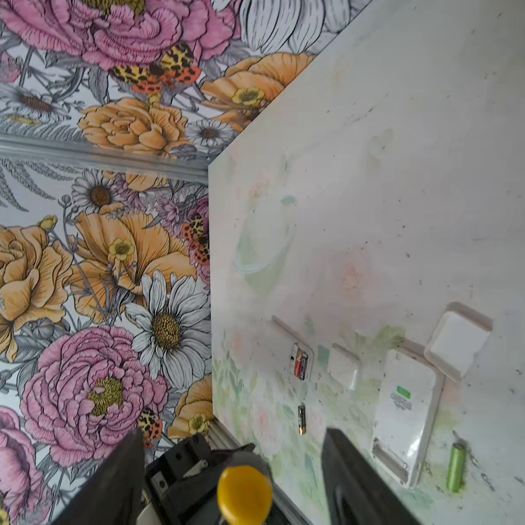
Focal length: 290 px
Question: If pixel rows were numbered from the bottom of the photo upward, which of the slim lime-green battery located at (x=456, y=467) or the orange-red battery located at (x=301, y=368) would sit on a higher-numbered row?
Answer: The orange-red battery.

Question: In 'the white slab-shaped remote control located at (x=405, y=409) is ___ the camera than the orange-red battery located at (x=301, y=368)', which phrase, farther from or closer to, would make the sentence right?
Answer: Closer to.

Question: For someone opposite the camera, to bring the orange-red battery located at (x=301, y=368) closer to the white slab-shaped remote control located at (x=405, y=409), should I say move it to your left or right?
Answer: Left.

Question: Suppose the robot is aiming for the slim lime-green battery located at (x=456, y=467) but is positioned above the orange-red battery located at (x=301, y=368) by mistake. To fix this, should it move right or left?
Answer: Right.

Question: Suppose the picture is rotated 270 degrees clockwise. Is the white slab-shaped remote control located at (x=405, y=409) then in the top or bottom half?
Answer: Top.

